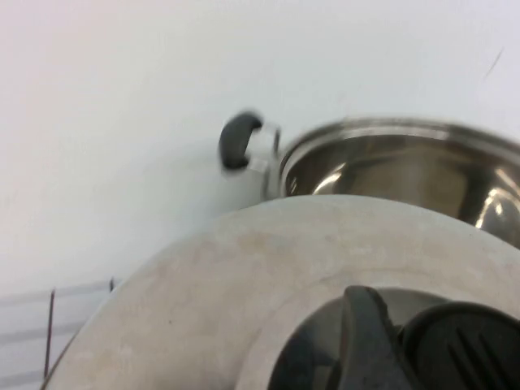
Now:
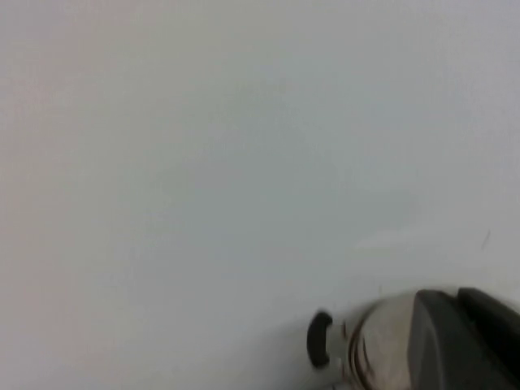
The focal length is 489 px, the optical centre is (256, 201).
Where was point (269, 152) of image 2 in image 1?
out of view
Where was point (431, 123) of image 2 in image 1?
out of view
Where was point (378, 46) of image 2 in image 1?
out of view
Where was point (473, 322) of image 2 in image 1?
on the gripper
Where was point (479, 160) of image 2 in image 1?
out of view
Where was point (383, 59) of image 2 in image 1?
out of view
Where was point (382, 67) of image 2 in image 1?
out of view
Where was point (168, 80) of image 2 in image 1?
out of view
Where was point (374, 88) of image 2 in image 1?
out of view
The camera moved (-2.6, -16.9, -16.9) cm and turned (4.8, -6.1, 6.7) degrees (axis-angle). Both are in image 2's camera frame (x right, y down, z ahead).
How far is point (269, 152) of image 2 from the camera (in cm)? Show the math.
Same point in image 1: out of view, so can't triangulate
Depth by eye ~ 49.3 cm
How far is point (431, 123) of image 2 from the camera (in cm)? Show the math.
Same point in image 1: out of view, so can't triangulate
Depth by eye ~ 51.1 cm
